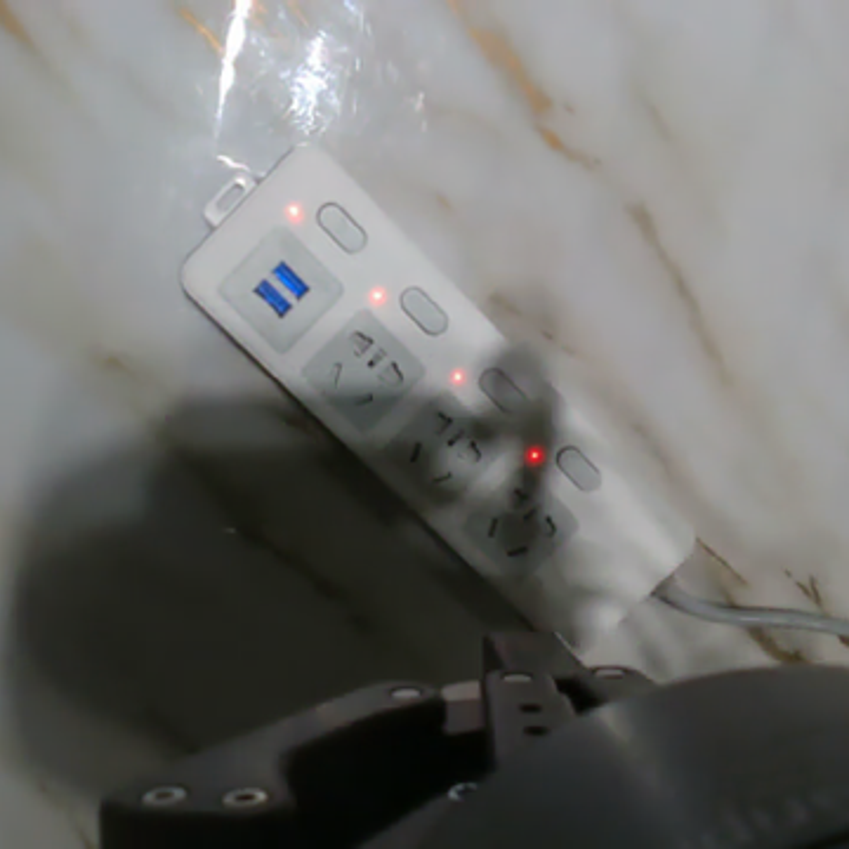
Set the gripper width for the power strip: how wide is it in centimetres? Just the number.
6.8

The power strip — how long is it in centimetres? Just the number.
22.4

